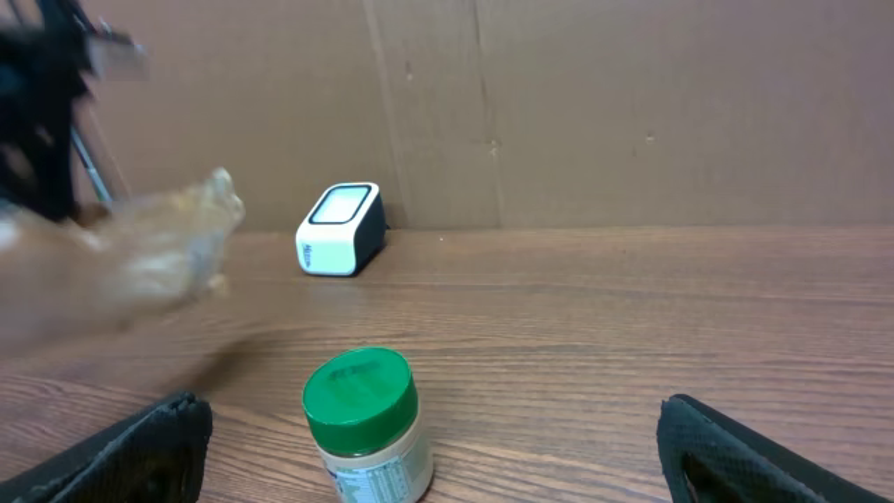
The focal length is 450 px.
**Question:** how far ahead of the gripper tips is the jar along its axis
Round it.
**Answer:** 5in

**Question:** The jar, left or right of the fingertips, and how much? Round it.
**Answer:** left by 2in

